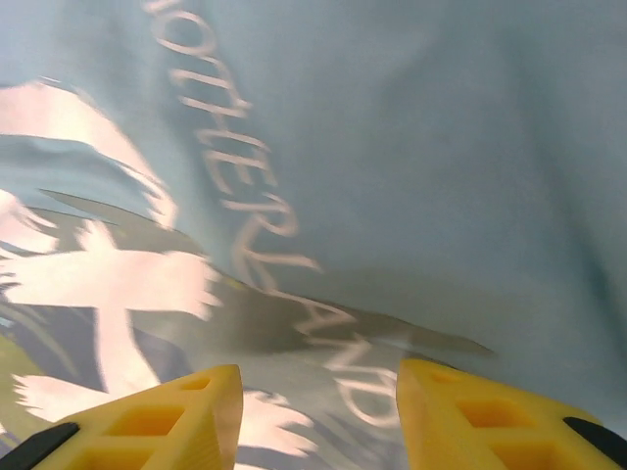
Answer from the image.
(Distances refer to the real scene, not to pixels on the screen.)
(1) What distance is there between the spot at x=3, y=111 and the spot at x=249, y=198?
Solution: 10.2 centimetres.
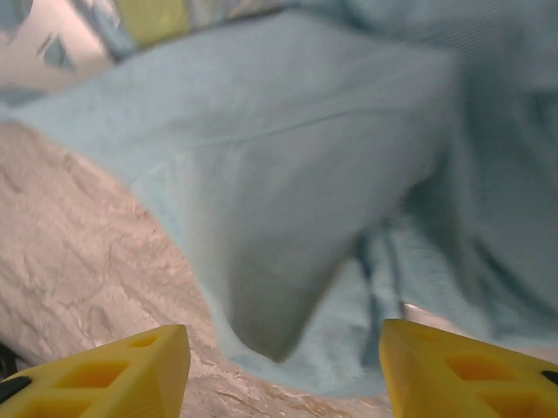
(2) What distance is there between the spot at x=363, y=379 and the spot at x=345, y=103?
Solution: 12.4 centimetres.
